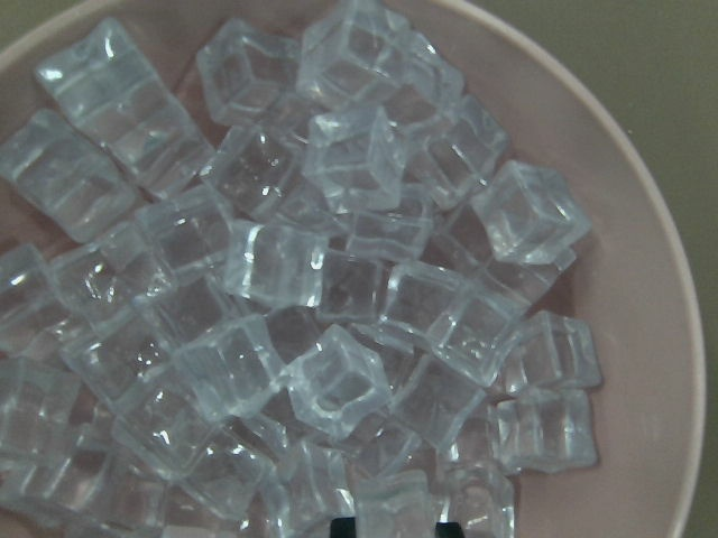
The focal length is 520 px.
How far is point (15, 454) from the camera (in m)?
0.14
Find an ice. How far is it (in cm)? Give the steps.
Position in the image: (355, 161)
Endpoints: (305, 162), (405, 155)
Apparent size = √((405 - 305)² + (162 - 155)²) = 100 px
Actual size ≈ 3.1 cm
Depth = focal length · actual size / apparent size = 520 · 3.1 / 100 = 16.1 cm
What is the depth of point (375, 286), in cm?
16.5
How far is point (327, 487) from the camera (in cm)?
16.1
